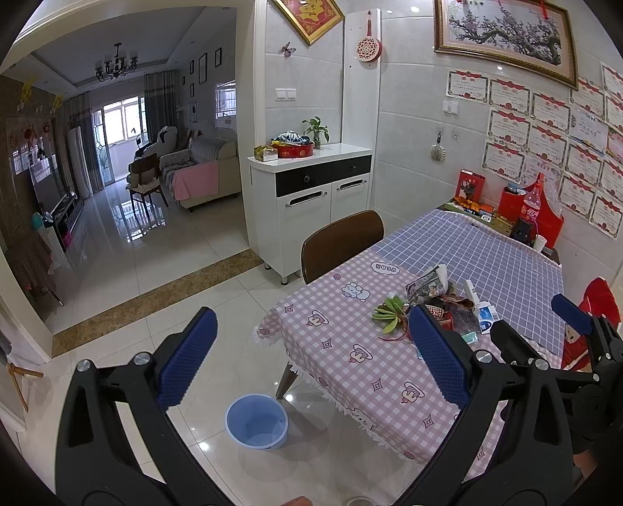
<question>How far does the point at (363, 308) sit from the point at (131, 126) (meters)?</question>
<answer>5.73</answer>
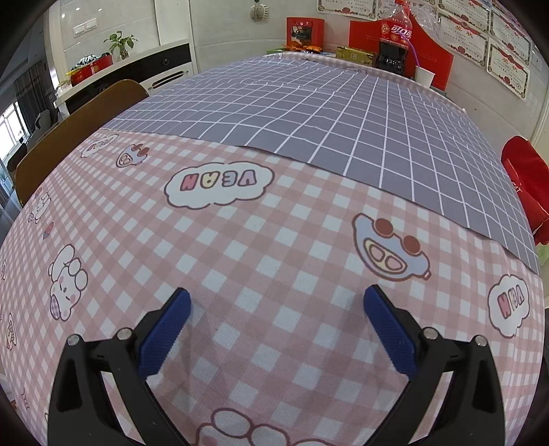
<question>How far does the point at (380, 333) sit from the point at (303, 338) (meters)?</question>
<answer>0.04</answer>
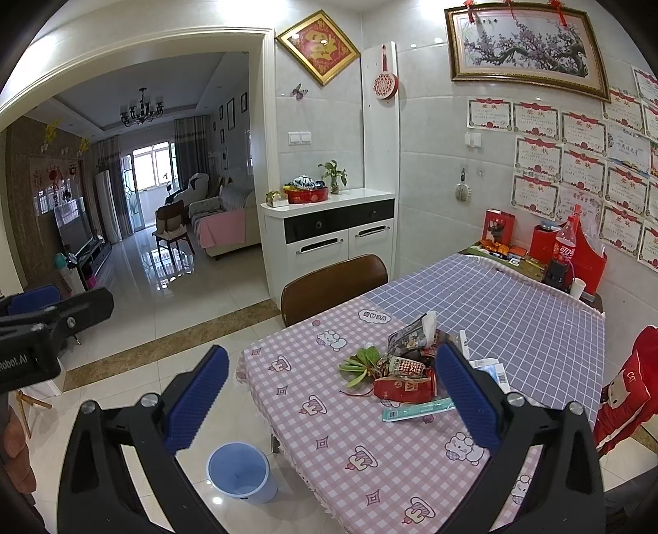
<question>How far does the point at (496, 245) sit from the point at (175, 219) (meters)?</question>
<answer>3.37</answer>
